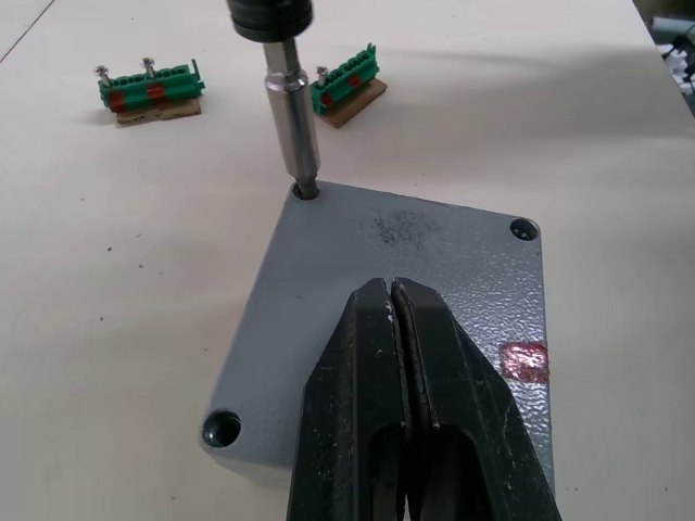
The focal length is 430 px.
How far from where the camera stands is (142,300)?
0.16 m

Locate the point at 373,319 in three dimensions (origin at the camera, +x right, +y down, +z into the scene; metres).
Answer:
(0.005, 0.011, 0.082)

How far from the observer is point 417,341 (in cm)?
7.2

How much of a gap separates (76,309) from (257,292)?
9.6 centimetres

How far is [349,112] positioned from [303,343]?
15.8 centimetres

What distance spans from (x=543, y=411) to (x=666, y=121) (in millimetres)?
228

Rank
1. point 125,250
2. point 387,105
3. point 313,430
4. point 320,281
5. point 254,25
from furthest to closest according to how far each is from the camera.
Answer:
point 387,105, point 125,250, point 320,281, point 254,25, point 313,430

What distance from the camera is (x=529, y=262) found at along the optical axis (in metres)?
0.11

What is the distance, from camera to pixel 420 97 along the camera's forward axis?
23.6cm

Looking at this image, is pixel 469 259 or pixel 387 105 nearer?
pixel 469 259

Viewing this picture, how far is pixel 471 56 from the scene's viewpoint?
0.26 meters

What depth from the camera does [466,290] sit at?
0.350 ft

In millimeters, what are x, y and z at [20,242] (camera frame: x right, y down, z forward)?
(-136, -7, 174)

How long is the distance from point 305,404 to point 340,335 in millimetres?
20

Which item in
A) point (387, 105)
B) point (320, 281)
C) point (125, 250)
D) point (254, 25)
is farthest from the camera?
point (387, 105)

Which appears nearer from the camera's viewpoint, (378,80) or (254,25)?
(254,25)

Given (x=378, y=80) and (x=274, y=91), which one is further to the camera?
(x=378, y=80)

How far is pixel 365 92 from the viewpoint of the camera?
0.762 feet

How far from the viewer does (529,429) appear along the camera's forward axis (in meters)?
0.09

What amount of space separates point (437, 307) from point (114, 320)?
0.414 feet

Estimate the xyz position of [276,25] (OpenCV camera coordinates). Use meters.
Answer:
(-0.014, -0.046, 0.083)

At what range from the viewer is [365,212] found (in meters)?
0.12

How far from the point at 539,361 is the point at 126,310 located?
0.14m
